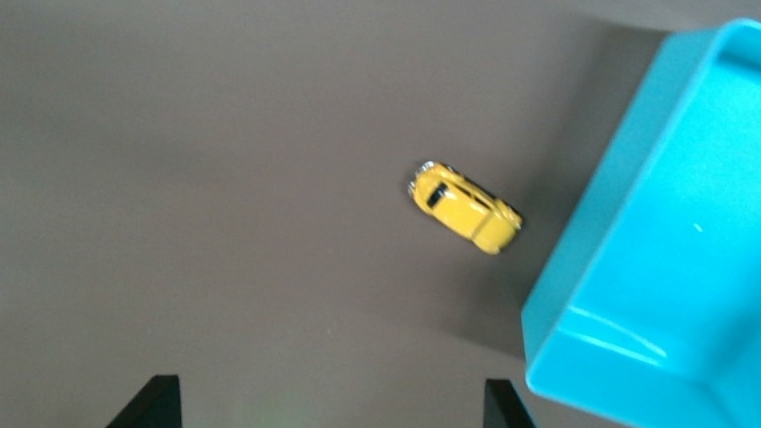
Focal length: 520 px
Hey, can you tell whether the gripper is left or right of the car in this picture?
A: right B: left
B
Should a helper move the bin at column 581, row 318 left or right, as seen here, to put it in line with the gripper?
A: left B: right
A
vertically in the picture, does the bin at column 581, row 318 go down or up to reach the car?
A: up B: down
A
